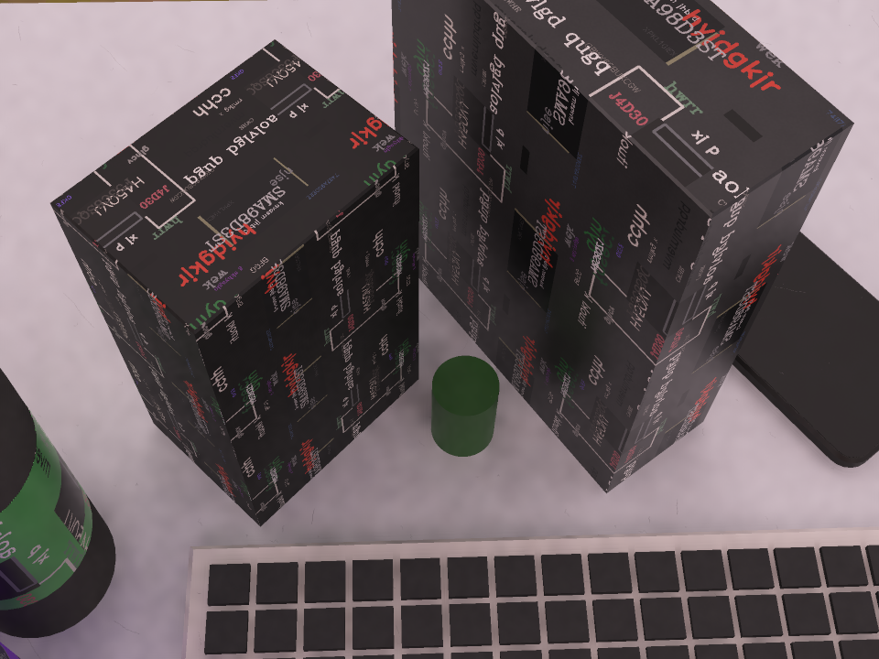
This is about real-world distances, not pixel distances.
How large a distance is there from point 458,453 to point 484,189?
5.02 inches

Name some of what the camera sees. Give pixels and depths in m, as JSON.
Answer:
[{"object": "box", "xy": [606, 199], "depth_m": 0.361}]

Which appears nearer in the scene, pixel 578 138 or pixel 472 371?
pixel 578 138

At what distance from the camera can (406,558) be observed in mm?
468

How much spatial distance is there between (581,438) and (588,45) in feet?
0.628

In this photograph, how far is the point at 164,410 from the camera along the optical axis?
0.468m

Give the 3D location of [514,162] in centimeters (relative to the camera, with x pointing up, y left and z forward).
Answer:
(5.8, -2.6, 40.1)

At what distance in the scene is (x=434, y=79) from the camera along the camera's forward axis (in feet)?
1.371

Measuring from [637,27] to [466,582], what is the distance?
0.742 ft

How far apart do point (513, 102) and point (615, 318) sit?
8.2 centimetres

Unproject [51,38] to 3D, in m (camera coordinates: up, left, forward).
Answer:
(0.156, 0.208, 0.621)

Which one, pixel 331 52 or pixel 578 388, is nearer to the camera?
pixel 578 388

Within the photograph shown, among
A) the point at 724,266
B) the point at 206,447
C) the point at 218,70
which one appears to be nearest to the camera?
the point at 724,266

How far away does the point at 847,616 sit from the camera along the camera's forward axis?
45.6cm

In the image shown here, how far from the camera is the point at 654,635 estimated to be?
17.76 inches

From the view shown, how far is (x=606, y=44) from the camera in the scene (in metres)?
0.349

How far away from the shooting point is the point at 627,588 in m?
0.460

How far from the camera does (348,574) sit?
46.4 cm
